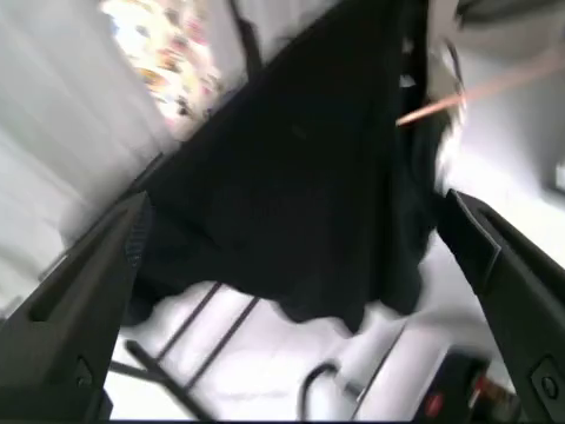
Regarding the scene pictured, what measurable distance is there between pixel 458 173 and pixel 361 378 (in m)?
0.766

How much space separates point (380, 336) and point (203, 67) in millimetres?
881

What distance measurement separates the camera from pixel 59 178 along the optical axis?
1.341 meters

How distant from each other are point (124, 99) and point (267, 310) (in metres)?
0.952

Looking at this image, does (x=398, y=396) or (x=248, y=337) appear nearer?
(x=398, y=396)

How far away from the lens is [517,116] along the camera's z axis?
1.426 m

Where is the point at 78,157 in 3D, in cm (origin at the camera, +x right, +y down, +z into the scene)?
(-75.5, -20.3, 138.7)

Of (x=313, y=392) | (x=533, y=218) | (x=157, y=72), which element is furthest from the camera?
(x=533, y=218)

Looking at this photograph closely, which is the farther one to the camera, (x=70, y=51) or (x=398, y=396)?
(x=70, y=51)

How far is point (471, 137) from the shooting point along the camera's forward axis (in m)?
1.420

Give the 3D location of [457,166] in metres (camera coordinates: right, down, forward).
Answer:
(0.612, -0.158, 1.361)

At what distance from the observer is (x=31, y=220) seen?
1.354m

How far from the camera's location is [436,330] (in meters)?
0.881

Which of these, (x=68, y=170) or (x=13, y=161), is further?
(x=68, y=170)

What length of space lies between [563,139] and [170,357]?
59.61 inches

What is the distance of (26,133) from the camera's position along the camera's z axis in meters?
1.193

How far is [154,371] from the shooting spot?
3.828 ft

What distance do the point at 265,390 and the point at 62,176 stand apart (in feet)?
3.332

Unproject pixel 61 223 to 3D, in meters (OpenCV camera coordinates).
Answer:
(-0.857, 0.044, 1.452)

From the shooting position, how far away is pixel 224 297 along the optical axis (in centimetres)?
128.5

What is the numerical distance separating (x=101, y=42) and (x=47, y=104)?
268mm

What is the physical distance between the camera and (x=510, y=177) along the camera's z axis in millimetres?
1312

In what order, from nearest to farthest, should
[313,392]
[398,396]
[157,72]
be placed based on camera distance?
[157,72], [398,396], [313,392]
